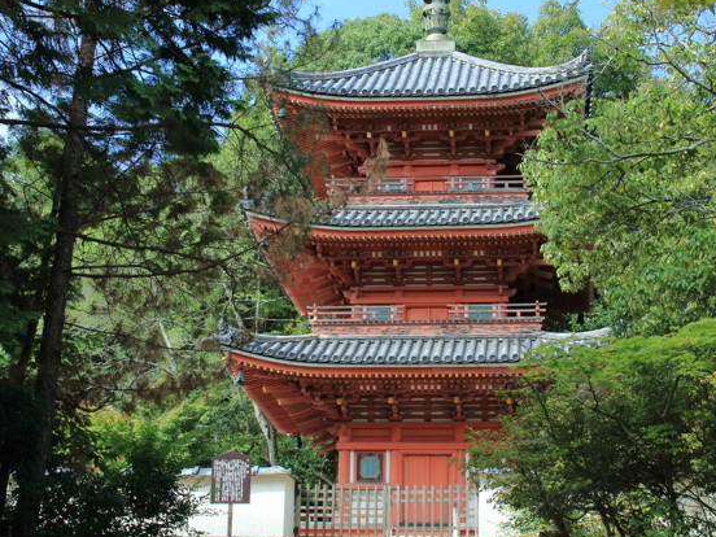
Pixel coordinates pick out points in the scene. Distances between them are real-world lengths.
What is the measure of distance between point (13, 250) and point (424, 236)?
275 inches

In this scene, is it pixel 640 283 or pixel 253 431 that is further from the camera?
pixel 253 431

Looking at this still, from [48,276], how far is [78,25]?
3.13m

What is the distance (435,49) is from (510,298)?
17.1 feet

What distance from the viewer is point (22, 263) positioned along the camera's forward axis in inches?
379

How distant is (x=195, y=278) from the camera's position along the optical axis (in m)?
9.83

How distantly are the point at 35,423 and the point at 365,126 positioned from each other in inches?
345

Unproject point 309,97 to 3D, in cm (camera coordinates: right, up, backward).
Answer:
(-71, 250, -1569)

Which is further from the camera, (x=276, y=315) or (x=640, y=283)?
(x=276, y=315)

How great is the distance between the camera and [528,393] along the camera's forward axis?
8.74 meters

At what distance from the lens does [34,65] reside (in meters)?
6.84

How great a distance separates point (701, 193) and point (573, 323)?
25.5ft

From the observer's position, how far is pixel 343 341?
590 inches

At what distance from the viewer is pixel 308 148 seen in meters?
9.80

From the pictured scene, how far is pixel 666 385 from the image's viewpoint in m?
7.91

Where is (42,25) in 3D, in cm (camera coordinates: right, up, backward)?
(-202, 155, -685)

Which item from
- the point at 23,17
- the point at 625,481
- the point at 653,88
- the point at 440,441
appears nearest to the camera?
the point at 23,17

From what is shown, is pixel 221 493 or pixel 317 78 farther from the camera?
pixel 317 78

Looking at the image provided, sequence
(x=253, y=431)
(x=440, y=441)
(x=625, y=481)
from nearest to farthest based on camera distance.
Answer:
(x=625, y=481)
(x=440, y=441)
(x=253, y=431)

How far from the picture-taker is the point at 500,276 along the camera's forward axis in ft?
51.1

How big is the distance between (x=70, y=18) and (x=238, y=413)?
57.8 ft

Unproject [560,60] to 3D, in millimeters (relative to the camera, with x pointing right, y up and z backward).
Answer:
(4567, 4682, -23999)

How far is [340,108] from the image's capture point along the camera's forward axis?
51.9 feet
